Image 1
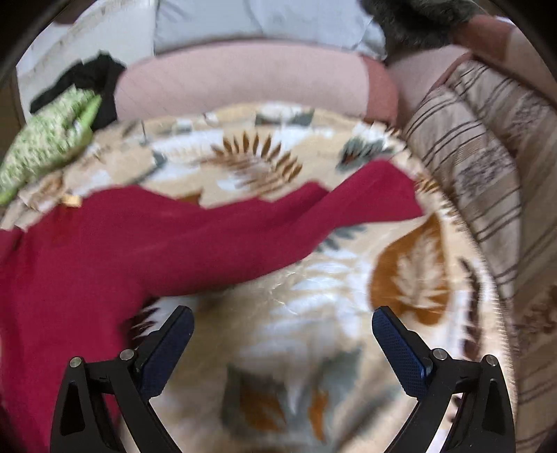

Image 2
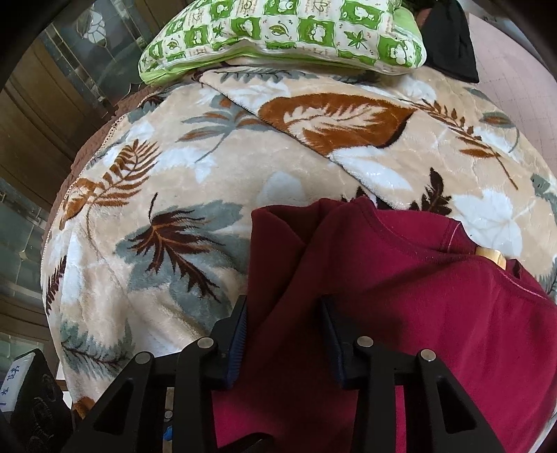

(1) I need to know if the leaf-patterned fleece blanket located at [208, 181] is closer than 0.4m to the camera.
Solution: Yes.
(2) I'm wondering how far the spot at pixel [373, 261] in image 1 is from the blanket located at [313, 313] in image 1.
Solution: 0.087m.
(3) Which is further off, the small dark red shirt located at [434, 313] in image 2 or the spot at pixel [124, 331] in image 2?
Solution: The spot at pixel [124, 331] in image 2.
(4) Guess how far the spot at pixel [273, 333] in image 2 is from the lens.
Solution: 0.103m.
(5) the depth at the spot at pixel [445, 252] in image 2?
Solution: 0.120m.
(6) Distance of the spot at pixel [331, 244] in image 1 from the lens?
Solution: 0.216m.
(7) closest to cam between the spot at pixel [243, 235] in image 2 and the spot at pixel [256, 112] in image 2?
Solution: The spot at pixel [243, 235] in image 2.
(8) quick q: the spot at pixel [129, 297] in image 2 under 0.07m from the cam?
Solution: No.
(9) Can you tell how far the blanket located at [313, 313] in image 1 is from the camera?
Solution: 0.171m.
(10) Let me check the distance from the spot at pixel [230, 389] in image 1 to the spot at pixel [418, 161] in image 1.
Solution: 0.465m.
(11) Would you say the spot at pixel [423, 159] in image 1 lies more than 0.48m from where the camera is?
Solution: No.
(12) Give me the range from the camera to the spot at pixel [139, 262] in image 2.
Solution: 0.175m.
